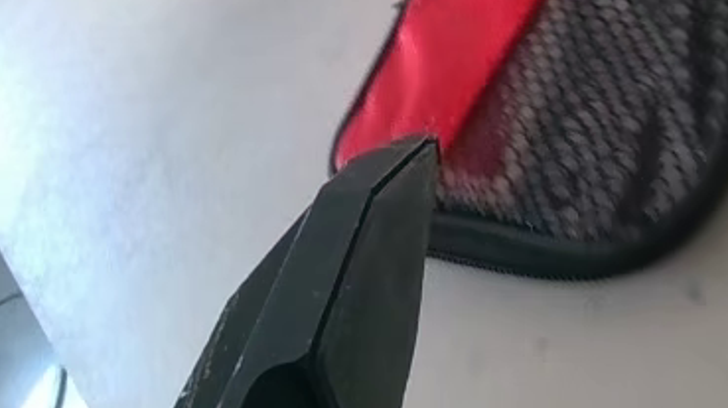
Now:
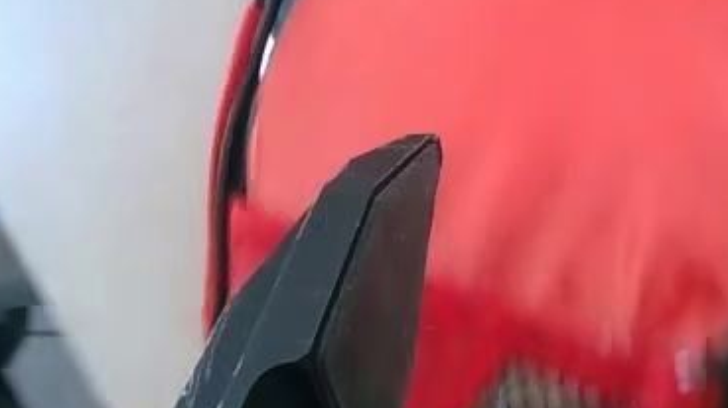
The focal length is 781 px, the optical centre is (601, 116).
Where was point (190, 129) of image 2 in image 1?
hidden
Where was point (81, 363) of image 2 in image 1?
out of view
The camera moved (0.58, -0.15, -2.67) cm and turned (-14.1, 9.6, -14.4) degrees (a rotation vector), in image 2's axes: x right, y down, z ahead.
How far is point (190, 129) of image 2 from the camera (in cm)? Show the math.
Same point in image 1: hidden, so can't triangulate
Depth ≈ 22.2 cm
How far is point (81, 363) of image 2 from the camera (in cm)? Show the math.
Same point in image 1: out of view, so can't triangulate
Depth ≈ 20.3 cm
